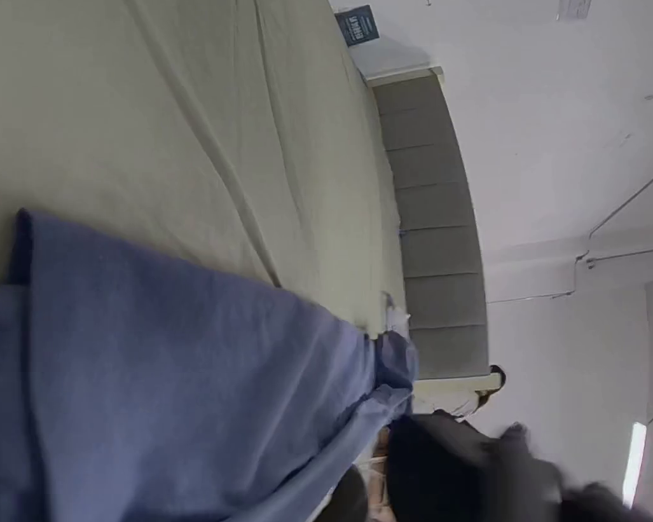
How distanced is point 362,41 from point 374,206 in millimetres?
848

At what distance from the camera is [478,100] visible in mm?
1633

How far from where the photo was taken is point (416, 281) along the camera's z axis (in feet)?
3.920

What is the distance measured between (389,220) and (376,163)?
0.159 metres

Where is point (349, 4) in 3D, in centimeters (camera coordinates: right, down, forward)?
(13.9, -86.9, 105.9)

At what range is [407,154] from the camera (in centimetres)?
129.4

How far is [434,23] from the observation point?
1164 millimetres

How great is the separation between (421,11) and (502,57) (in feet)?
1.547

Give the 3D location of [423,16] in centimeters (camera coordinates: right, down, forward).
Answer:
(42.0, -87.0, 113.1)

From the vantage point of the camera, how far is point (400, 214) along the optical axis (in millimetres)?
1251

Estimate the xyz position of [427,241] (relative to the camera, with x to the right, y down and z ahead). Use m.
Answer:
(0.345, -0.061, 1.215)

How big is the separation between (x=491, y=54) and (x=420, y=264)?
967 millimetres

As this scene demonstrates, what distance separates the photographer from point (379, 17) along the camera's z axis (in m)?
1.130

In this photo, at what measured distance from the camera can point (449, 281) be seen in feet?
3.850

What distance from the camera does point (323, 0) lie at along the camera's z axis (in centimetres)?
77.9

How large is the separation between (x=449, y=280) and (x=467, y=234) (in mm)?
166

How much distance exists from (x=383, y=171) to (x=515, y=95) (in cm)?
111.3

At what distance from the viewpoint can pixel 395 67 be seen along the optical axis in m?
1.396
